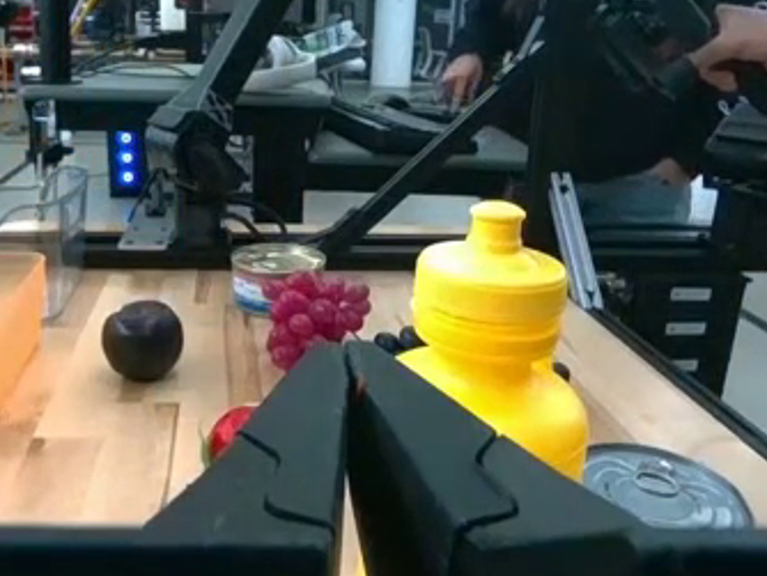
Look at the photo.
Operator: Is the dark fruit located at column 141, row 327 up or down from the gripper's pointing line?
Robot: down
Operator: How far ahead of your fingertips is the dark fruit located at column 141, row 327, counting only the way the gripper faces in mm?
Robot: 373
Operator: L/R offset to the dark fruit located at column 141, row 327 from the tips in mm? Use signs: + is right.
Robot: -107
